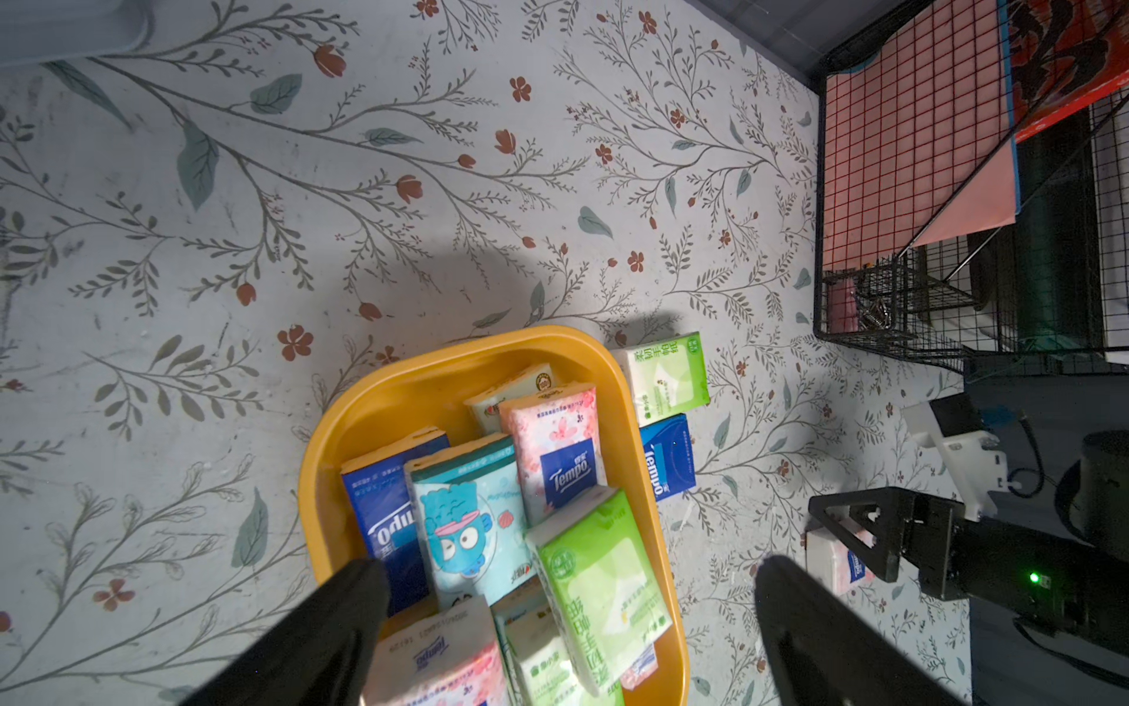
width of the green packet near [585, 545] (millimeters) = 51
